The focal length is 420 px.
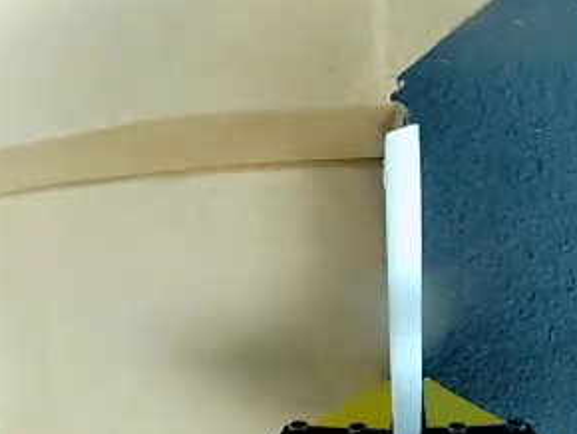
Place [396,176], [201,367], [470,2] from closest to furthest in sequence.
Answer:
[396,176]
[470,2]
[201,367]

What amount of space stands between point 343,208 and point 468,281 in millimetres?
36

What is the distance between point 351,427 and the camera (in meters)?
0.073

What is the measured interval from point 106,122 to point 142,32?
0.092 feet

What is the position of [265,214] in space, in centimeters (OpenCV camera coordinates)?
(-0.6, -0.1, 10.7)

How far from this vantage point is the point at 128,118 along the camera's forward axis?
0.116 meters

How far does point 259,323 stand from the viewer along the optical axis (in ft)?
0.357

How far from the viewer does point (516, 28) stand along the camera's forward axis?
3.56 inches

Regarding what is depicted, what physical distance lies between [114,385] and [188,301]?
45mm

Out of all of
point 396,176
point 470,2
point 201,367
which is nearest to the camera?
point 396,176

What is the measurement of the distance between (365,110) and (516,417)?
9.3cm

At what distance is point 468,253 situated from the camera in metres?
0.096

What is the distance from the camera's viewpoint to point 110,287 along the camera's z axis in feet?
0.392

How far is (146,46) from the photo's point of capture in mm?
114

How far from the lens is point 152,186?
0.114 meters

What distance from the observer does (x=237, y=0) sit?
0.351ft

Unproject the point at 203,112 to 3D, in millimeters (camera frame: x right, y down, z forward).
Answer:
(-24, -28, 110)

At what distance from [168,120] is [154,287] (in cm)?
4.6

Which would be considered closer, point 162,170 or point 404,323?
point 404,323

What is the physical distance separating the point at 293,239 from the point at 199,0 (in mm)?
74

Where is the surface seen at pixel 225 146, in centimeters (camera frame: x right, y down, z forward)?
(-1.7, -1.8, 10.9)

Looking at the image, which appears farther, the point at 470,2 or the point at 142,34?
the point at 142,34

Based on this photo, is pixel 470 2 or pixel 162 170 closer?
pixel 470 2
